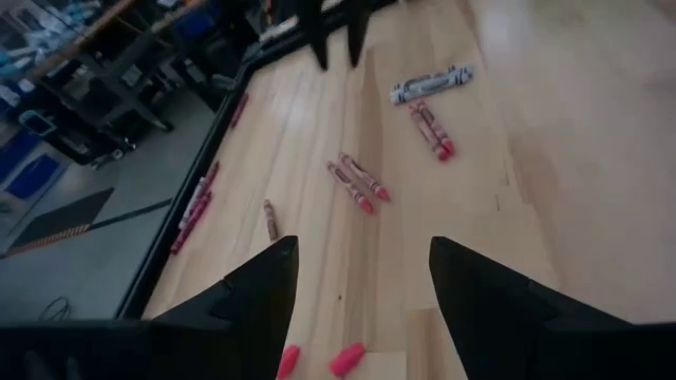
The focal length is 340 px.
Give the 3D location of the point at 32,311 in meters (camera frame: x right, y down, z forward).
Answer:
(-2.181, 0.843, 2.400)

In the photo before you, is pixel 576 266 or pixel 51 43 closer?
pixel 576 266

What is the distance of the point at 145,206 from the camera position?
8.407 ft

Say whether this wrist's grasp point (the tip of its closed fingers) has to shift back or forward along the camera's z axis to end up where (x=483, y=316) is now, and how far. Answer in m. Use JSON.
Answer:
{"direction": "back", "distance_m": 0.033}

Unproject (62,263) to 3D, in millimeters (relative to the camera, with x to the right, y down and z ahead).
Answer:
(-2179, 553, 2659)

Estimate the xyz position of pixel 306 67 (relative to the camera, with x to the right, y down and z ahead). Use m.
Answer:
(-0.055, -0.207, 0.561)

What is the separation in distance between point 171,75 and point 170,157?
1449 millimetres

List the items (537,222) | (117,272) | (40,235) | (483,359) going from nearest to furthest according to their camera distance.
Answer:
(483,359) < (537,222) < (117,272) < (40,235)

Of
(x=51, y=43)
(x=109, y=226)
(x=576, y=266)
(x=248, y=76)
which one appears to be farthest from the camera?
(x=51, y=43)

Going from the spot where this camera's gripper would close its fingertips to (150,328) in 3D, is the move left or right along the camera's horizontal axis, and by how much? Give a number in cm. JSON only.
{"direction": "left", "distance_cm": 2.9}

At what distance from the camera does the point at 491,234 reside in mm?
232

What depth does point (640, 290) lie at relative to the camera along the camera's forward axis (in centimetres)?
17.5

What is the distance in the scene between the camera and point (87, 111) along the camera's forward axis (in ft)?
10.725

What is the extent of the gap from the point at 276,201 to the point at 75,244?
3186 millimetres

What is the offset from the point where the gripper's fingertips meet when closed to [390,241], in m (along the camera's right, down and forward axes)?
(0.029, 0.019, 0.160)

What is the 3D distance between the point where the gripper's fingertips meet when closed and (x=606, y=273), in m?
0.159

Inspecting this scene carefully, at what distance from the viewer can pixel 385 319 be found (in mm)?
232

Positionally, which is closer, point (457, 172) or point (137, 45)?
point (457, 172)

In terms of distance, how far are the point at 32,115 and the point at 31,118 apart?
3.9 cm

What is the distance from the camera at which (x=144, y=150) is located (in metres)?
3.357

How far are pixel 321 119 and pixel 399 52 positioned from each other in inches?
5.38

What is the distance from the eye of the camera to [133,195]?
9.162 ft

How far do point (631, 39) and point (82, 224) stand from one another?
144.27 inches

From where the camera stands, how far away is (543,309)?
6.1 cm

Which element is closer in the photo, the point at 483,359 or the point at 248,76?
the point at 483,359

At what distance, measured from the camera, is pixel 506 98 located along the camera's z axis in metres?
0.303

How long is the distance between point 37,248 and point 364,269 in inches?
159.66
